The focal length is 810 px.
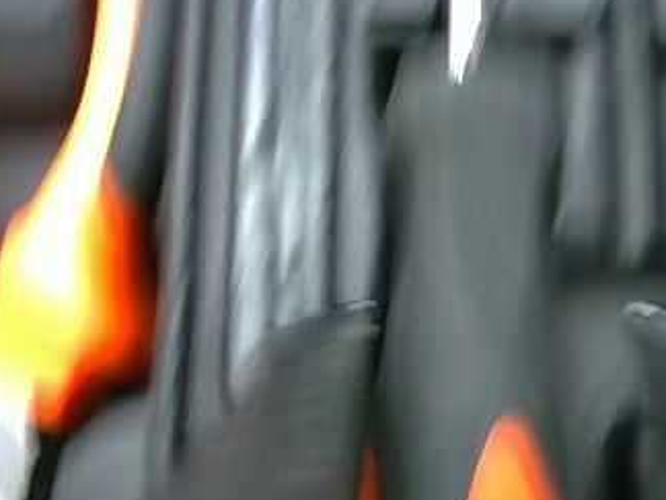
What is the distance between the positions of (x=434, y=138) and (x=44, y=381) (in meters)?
0.059

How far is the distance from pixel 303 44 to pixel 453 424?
6.1 centimetres

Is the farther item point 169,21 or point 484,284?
point 169,21

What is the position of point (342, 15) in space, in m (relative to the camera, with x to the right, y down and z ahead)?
(0.002, -0.034, 0.119)

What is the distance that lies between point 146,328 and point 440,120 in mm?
48

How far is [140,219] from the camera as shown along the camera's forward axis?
0.380 ft

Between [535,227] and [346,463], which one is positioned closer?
[346,463]

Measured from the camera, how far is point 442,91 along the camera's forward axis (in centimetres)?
10.3

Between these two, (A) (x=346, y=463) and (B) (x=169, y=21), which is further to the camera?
(B) (x=169, y=21)

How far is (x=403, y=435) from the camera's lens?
0.087 meters

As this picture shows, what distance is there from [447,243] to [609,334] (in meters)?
0.023

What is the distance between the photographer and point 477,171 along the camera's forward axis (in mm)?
97

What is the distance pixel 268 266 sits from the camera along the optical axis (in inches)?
4.34

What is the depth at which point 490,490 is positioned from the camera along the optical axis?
0.081 meters

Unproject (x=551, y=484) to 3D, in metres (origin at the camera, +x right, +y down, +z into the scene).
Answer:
(0.023, 0.025, 0.083)

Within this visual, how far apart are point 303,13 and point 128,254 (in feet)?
0.139

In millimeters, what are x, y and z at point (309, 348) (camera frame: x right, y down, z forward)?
(-2, 11, 87)

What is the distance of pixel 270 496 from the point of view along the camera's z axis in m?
0.062

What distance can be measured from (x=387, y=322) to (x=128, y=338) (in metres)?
0.037

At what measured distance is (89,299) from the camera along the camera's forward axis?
110 mm

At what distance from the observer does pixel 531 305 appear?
0.092m
